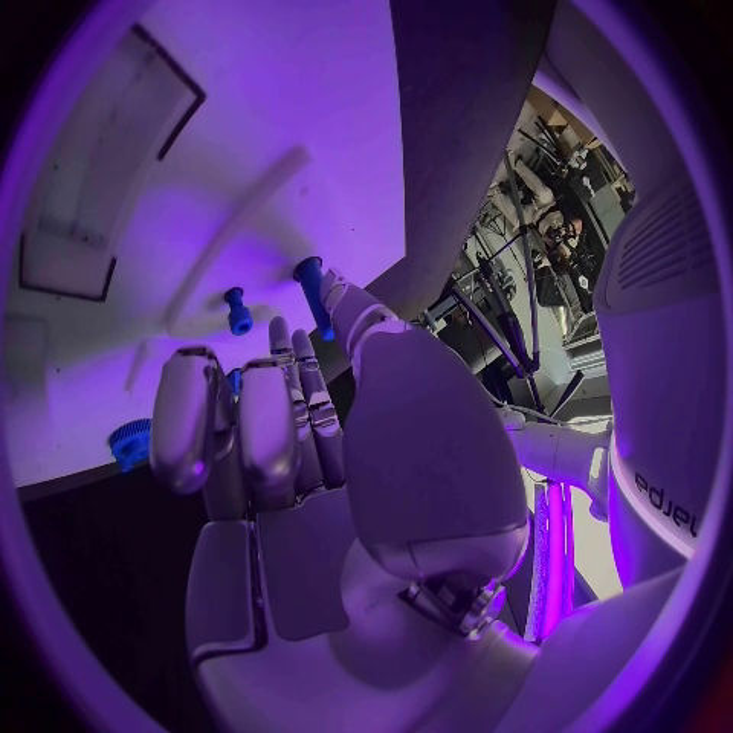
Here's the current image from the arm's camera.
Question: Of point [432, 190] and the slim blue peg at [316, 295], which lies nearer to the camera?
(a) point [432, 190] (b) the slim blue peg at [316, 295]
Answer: b

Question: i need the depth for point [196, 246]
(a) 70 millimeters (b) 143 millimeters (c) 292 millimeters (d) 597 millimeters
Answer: a

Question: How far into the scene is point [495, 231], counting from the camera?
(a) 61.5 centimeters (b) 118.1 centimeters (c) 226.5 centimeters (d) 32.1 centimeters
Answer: c

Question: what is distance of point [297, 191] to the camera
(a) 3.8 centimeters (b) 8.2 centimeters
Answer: b

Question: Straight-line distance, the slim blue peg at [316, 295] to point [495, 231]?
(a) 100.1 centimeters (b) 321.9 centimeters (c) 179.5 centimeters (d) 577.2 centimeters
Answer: b

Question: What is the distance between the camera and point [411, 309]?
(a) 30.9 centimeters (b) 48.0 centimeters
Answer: b

